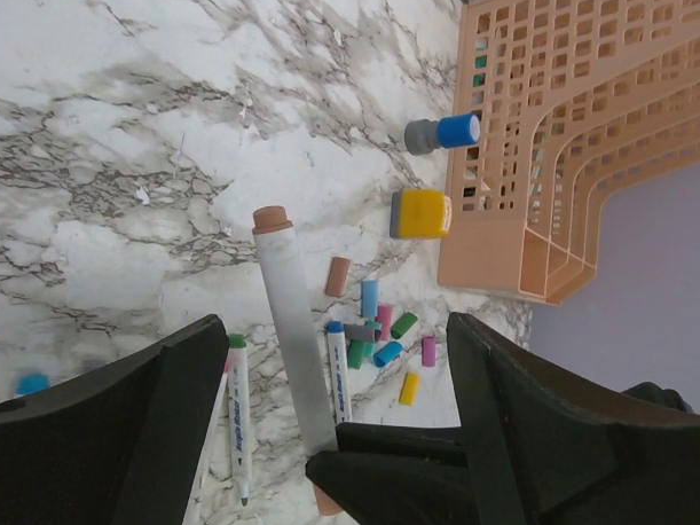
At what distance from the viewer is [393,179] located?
0.41 m

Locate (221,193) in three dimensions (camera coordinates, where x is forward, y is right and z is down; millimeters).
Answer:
(274, -78, -42)

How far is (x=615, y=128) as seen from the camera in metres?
0.54

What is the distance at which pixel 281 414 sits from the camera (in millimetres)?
317

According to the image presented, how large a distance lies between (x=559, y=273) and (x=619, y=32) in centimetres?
29.9

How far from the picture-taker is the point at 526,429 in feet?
0.27

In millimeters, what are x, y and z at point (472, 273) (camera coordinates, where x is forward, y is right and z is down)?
(454, 124, 11)

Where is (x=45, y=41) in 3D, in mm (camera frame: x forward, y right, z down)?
(203, -137, -99)

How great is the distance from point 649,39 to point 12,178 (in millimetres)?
472

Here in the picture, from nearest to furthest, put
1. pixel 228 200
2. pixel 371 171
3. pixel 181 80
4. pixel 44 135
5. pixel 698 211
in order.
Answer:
1. pixel 44 135
2. pixel 181 80
3. pixel 228 200
4. pixel 371 171
5. pixel 698 211

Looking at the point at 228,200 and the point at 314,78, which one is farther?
the point at 314,78

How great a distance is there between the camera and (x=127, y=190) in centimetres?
23.2

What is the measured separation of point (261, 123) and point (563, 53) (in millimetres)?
315

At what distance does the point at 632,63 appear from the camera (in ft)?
1.27

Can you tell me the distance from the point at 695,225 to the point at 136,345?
2.350ft

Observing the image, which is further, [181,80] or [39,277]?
[181,80]

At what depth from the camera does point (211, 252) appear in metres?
0.27

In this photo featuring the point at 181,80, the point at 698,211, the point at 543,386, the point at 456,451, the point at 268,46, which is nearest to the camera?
the point at 543,386

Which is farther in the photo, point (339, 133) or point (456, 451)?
point (339, 133)

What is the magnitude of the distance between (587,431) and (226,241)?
24.6 cm

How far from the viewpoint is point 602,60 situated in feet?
1.32

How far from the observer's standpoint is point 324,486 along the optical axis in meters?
0.16

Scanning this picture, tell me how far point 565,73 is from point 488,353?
416 mm
